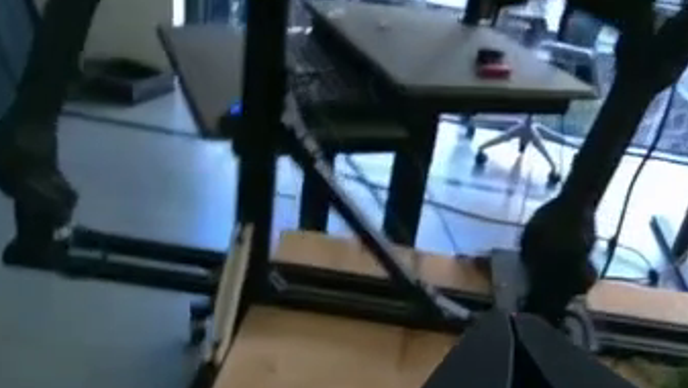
The Euclidean distance from the surface at x=599, y=129 to the surface at x=493, y=35 measures 3.2 feet.
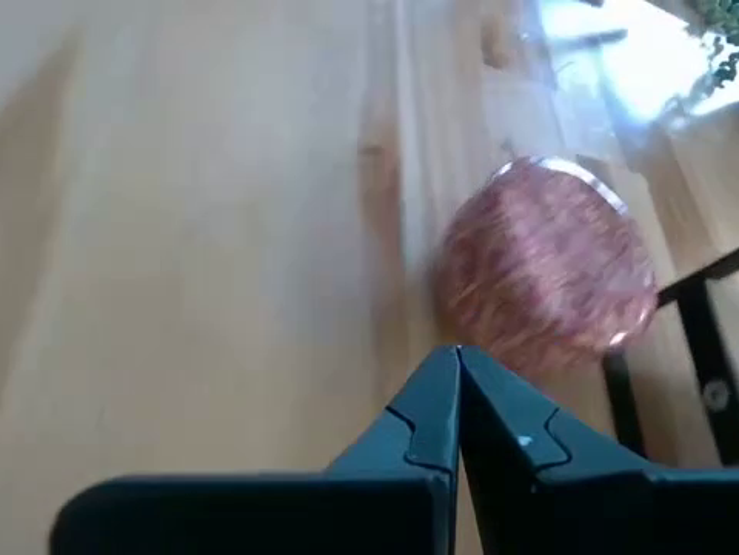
The Euclidean distance from the surface at x=239, y=265 to the surface at x=454, y=97 measures 0.4 feet.
